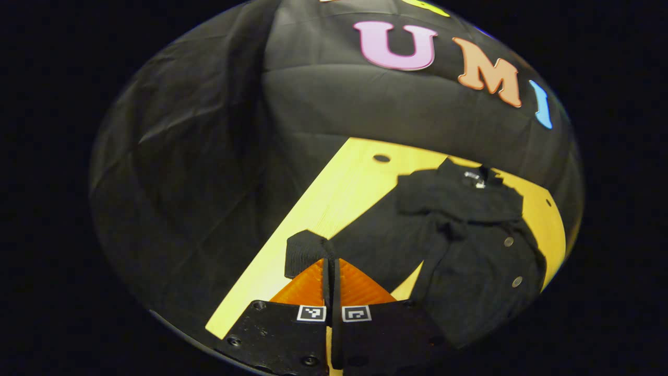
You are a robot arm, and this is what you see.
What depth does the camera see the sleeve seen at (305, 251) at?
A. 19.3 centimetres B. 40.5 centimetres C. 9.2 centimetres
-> A
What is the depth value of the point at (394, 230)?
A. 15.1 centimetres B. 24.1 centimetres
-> B
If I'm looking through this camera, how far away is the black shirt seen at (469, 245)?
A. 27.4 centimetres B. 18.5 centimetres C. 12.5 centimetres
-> B
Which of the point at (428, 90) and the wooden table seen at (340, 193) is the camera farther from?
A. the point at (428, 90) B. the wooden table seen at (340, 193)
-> A
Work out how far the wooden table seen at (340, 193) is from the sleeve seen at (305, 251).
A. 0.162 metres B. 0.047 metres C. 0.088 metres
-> A
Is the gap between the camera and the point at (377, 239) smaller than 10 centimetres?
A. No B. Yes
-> A
